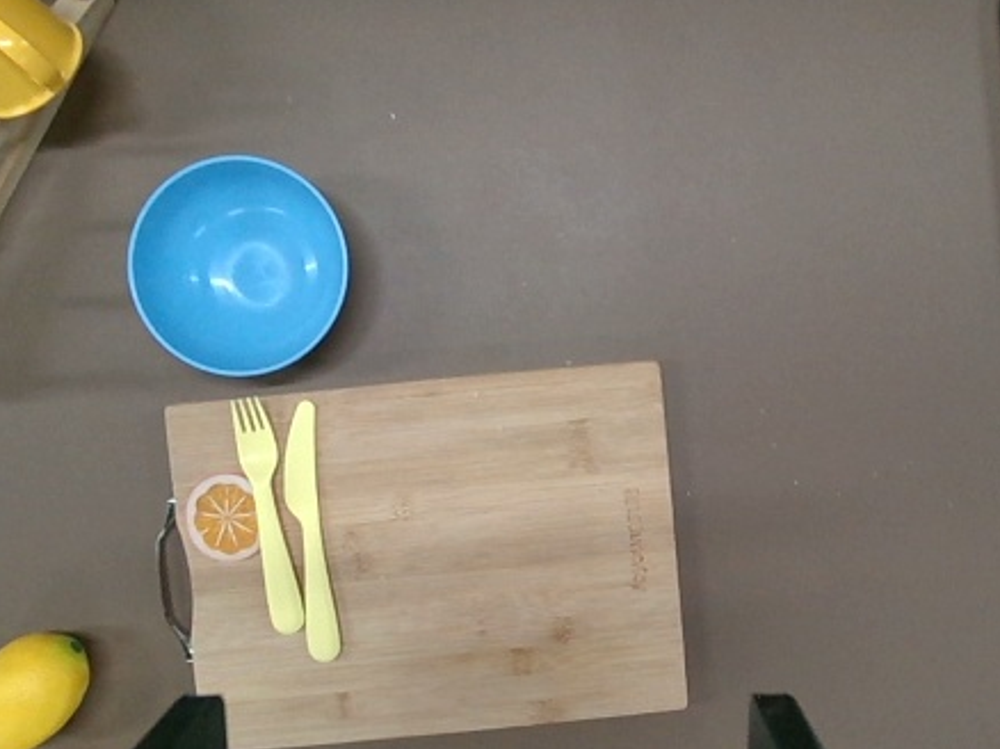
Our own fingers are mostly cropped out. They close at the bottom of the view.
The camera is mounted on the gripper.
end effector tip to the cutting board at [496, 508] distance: 0.423 meters
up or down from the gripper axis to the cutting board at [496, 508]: down
